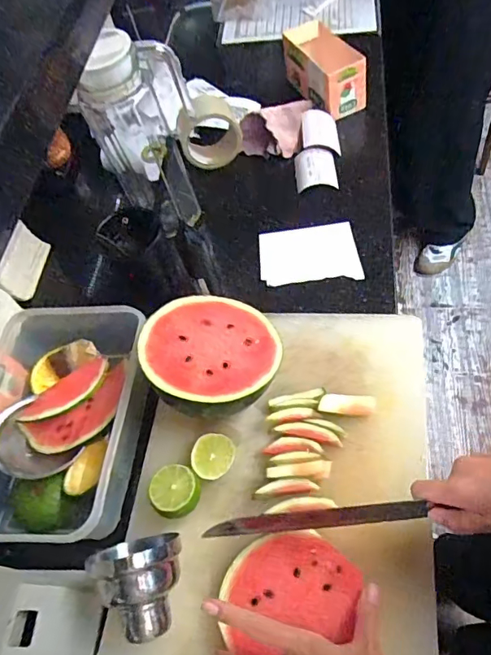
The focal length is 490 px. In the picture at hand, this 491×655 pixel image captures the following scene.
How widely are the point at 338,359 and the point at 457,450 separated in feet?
3.123

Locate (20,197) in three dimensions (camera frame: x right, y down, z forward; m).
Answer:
(-0.349, -0.201, 0.834)

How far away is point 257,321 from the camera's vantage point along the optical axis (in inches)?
20.75

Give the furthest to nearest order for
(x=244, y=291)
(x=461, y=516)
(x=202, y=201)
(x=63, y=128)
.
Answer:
(x=63, y=128), (x=202, y=201), (x=244, y=291), (x=461, y=516)

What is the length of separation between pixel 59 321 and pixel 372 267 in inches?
15.62

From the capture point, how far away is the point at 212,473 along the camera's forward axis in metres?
0.498

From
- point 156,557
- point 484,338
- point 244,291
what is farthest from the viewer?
point 484,338

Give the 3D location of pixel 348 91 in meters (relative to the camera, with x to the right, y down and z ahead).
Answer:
(0.165, -0.367, 0.778)

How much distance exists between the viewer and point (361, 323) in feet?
1.884

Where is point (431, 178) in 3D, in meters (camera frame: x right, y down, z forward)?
(0.682, -0.539, 1.753)

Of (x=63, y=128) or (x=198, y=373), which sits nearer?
(x=198, y=373)

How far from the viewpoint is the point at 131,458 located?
0.520 m

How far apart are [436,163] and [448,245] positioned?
13.58 inches

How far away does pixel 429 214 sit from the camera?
172.9 centimetres

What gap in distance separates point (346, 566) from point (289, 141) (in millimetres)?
620

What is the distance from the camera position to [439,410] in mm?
1387

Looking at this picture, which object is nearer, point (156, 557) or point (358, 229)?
point (156, 557)

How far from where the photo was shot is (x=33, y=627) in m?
0.398

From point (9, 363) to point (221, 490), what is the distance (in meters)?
0.293

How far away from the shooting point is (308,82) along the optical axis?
0.806 meters

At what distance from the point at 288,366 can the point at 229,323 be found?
3.45 inches

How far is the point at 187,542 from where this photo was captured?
473 mm

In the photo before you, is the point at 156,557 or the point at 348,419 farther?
the point at 348,419
